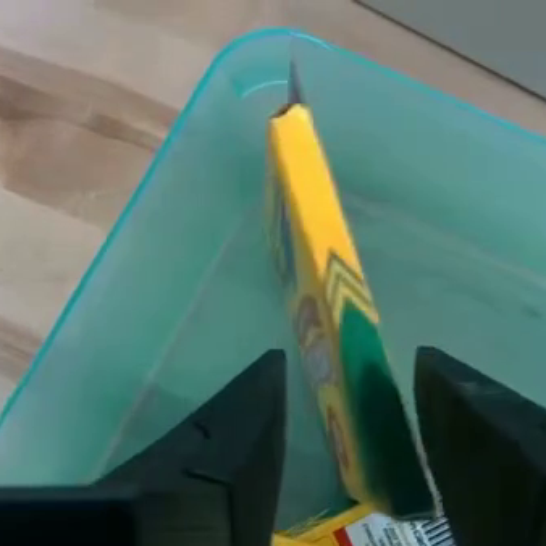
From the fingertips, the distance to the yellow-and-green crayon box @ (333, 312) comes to 1.5 cm.
